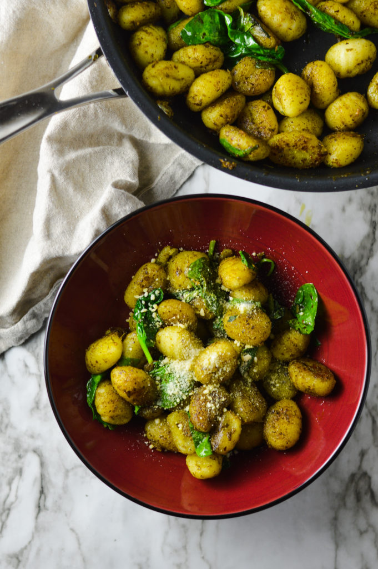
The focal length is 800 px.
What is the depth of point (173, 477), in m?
0.541
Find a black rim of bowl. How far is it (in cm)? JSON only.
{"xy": [200, 198], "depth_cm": 54.0}
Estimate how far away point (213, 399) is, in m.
0.505
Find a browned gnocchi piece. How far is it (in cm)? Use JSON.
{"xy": [297, 149], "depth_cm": 50.8}
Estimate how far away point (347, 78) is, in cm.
53.3
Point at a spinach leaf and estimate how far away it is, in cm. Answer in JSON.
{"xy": [231, 37], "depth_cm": 51.6}
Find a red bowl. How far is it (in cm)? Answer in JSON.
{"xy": [108, 308], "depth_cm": 57.2}
